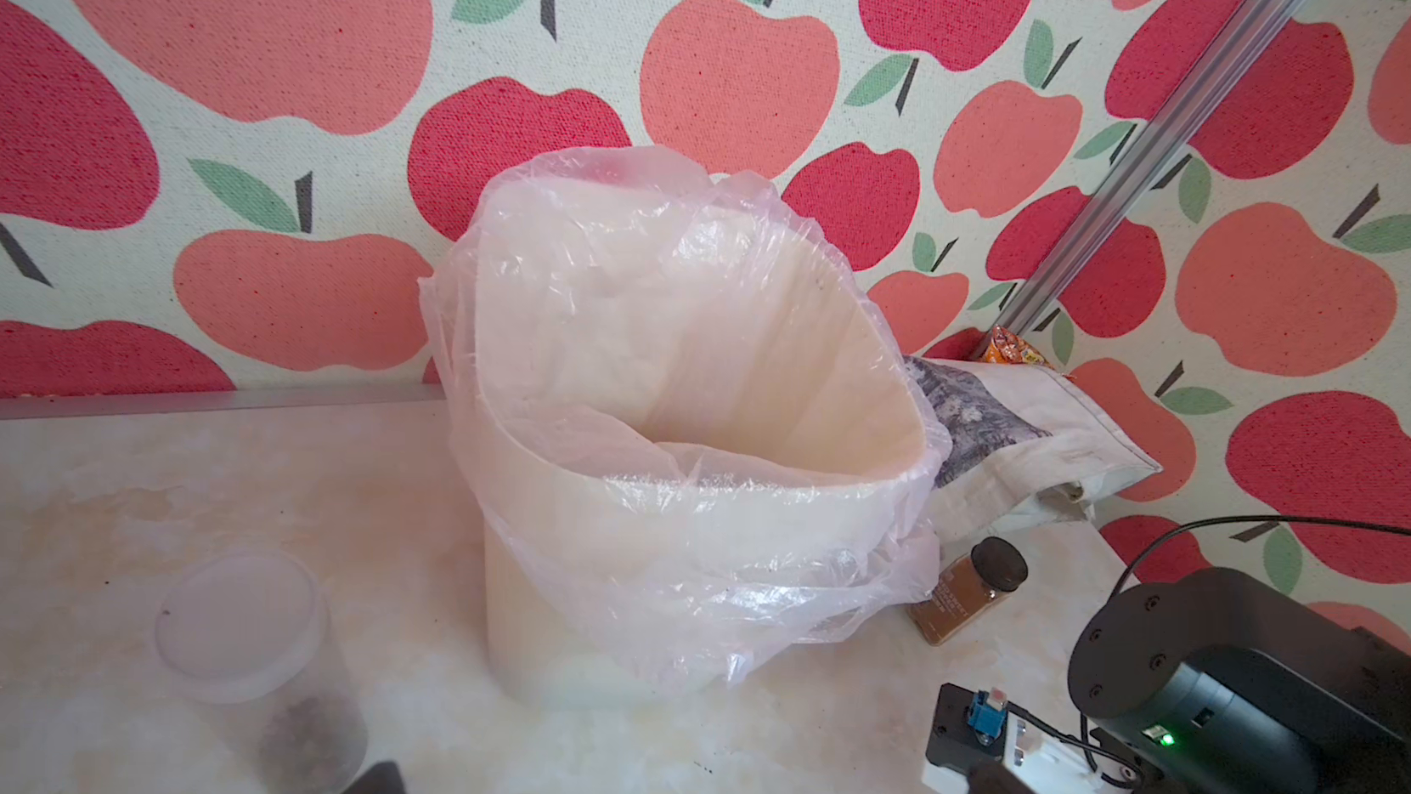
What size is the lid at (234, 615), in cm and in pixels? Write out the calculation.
Actual size ≈ 5.5 cm
Edge pixels: (213, 559), (265, 693)
Apparent size = √((265 - 213)² + (693 - 559)²) = 144 px
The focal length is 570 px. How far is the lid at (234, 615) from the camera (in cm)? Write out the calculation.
Distance from the camera = focal length × actual size / apparent size = 570 × 5.5 / 144 = 21.8 cm
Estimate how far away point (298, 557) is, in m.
0.412
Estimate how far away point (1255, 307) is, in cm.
61.3
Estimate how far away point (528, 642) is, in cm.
31.0
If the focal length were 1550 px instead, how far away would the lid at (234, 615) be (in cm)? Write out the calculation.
Distance from the camera = focal length × actual size / apparent size = 1550 × 5.5 / 144 = 59.2 cm
